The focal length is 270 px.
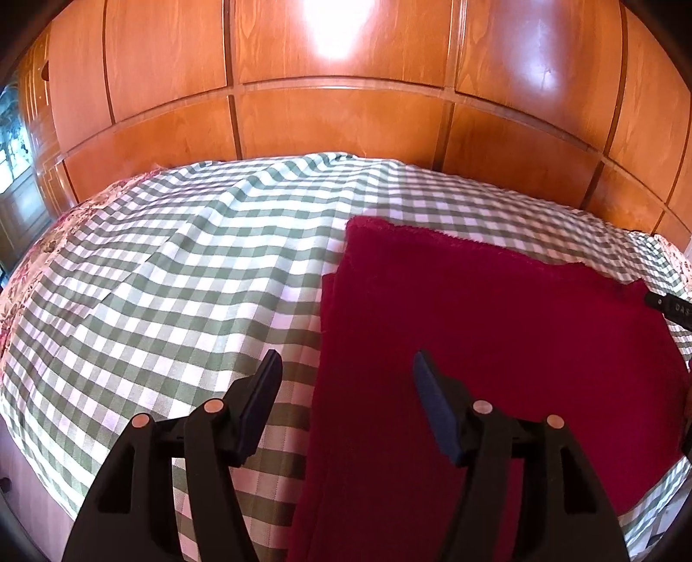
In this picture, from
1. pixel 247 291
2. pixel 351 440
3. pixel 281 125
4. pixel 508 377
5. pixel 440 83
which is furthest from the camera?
pixel 281 125

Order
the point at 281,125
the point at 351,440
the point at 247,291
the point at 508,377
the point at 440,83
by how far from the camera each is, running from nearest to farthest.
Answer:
1. the point at 351,440
2. the point at 508,377
3. the point at 247,291
4. the point at 440,83
5. the point at 281,125

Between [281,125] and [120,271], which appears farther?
[281,125]

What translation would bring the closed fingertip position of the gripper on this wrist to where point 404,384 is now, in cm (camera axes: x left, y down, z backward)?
(-3.5, 2.4, -1.8)

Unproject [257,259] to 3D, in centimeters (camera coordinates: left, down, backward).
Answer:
(8.3, -2.6, -23.6)

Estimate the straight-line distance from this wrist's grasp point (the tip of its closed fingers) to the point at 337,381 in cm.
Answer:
2.9

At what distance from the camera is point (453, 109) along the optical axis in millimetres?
359

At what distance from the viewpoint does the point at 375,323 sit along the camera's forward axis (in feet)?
0.59

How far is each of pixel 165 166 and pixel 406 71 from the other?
552 millimetres

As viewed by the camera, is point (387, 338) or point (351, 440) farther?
point (387, 338)

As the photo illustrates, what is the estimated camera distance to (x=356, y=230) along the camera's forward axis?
23.8 centimetres

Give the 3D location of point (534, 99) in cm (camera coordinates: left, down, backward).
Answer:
(-34.6, -34.5, -29.5)

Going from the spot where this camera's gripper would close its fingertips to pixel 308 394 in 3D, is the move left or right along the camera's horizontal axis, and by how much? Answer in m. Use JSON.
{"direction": "left", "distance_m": 0.023}

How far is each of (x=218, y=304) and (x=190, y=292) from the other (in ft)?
0.12

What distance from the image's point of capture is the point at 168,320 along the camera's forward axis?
0.18m

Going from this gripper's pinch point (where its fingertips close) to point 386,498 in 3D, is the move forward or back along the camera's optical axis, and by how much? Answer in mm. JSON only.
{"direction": "back", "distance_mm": 28}

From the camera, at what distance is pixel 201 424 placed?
6.2 centimetres

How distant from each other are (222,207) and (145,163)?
44.9 centimetres

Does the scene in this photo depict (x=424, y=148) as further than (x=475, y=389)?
Yes

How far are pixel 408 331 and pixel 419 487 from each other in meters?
0.10

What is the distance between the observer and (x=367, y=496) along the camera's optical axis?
103mm

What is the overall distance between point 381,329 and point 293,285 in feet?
0.27

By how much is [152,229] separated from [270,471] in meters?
0.31

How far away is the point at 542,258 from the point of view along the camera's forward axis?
247 millimetres

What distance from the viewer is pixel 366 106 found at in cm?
38.3

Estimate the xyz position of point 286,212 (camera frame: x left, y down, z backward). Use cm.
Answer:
(6.7, -8.2, -28.0)

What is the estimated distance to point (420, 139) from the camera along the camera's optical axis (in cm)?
41.3
